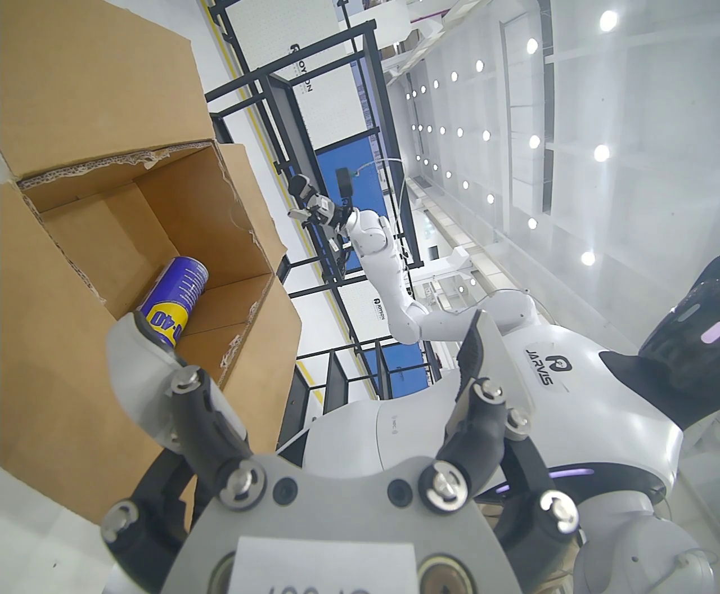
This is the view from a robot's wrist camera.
Need the camera-distance difference: the point at (444, 122) minus the point at (568, 341). Give it in centimeters. Return JSON.
Answer: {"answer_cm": 537}
What's the camera's distance to the point at (548, 242)? Give it in centimeters. Return JSON.
Answer: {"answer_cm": 469}
Can you measure the point at (140, 286) to the point at (568, 341)? Give it in centimeters. Return JSON.
Answer: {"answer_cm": 69}
